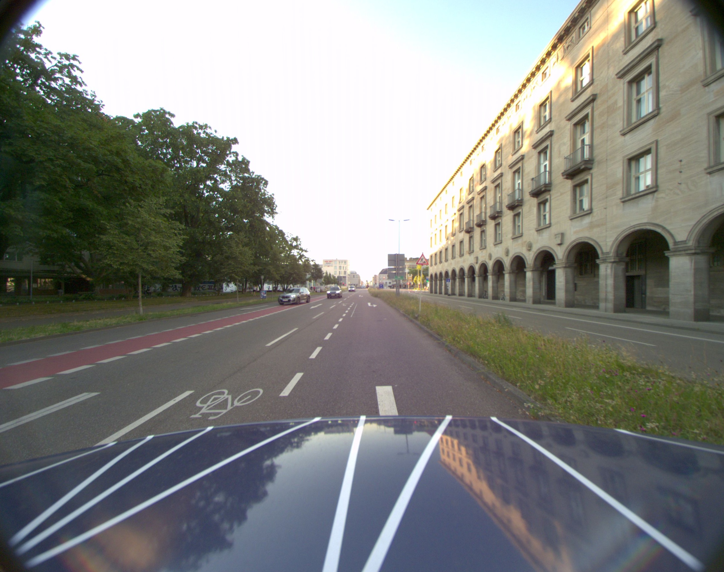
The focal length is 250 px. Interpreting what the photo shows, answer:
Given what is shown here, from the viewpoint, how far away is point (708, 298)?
13422 mm

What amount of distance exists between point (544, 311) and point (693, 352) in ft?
39.6

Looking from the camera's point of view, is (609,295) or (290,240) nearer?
(609,295)

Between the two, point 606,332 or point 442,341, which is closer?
point 442,341

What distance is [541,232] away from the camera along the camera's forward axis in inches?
839

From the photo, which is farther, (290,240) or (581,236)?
(290,240)

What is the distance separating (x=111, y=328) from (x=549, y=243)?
2803cm

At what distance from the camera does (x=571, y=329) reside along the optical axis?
34.5 feet

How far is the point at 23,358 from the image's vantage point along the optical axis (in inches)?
265

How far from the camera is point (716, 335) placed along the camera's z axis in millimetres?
9345

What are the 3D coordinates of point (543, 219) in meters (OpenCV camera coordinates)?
(15.22, -5.80, 21.45)

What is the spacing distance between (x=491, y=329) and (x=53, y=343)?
14.4 m

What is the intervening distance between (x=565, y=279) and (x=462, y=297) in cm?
1756

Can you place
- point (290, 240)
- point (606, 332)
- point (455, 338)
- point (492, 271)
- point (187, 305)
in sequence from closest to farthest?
point (455, 338) → point (606, 332) → point (187, 305) → point (492, 271) → point (290, 240)

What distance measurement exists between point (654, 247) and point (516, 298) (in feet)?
36.0

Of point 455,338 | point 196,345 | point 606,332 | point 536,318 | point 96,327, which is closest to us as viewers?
point 455,338

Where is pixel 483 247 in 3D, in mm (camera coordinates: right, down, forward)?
(15011, -5248, 31880)

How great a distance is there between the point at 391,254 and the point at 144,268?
2171 centimetres

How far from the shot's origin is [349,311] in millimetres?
17051

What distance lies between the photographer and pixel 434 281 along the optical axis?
55.2 meters

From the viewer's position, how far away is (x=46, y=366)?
5.86m

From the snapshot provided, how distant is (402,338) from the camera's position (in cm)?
800

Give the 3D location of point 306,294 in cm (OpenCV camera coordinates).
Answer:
(-567, 52, 2523)
